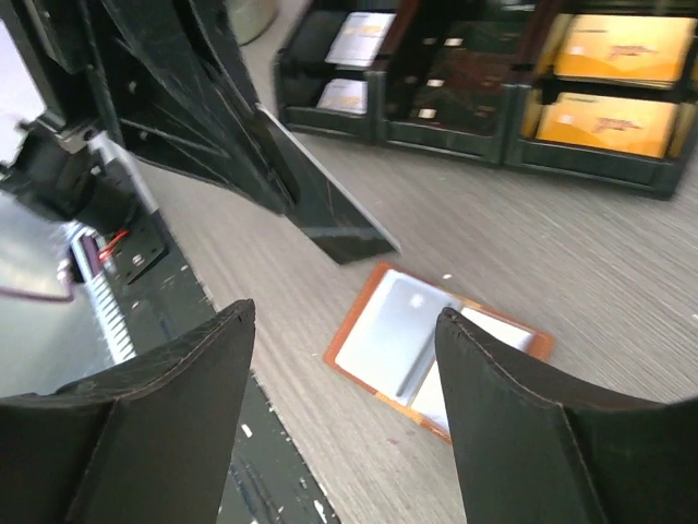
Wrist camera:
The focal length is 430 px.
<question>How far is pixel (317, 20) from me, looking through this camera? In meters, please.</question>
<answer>Estimated at 0.452 meters.</answer>
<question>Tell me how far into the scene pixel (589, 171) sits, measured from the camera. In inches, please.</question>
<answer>I'd say 12.3 inches.</answer>
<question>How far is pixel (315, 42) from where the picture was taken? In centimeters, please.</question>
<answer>45.9 centimeters or so.</answer>
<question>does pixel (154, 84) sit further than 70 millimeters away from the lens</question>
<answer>Yes</answer>
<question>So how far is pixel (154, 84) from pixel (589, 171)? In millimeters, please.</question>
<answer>293 millimeters or so.</answer>
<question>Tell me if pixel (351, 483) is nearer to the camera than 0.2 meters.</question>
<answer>No</answer>
